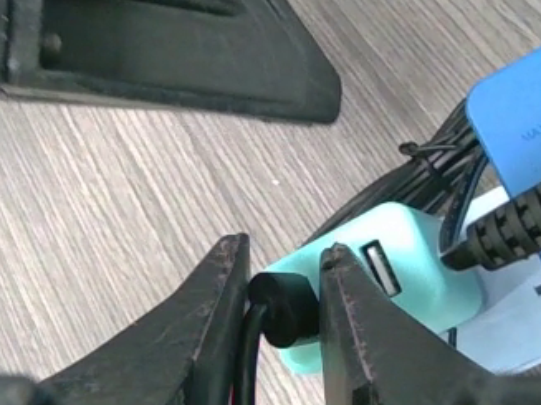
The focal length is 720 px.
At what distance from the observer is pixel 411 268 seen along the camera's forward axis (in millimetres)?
145

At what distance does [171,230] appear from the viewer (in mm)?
240

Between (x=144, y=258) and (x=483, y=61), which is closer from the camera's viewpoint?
(x=483, y=61)

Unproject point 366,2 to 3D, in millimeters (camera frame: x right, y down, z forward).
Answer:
(30, -61, 216)

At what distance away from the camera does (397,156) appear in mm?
207

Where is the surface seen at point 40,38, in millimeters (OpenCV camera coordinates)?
(-41, -29, 129)

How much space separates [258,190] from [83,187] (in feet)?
0.23

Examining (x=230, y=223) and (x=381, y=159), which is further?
(x=230, y=223)

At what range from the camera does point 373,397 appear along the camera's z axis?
0.07 m

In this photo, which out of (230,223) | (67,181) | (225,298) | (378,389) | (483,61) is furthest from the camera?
(67,181)

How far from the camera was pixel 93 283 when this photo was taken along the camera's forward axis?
0.25 m

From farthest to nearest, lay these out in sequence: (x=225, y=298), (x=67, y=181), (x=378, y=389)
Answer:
1. (x=67, y=181)
2. (x=225, y=298)
3. (x=378, y=389)

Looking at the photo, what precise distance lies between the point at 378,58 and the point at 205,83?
8.0 cm

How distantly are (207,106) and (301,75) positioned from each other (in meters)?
0.02

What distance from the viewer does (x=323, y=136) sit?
218mm

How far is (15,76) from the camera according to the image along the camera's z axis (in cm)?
12.6

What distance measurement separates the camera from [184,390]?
2.96 inches

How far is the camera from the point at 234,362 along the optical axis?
11.1 centimetres

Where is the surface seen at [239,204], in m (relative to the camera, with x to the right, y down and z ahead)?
(-0.010, 0.000, 0.229)

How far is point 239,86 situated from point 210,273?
4.7cm

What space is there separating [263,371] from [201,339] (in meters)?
0.13

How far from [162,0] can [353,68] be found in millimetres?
85
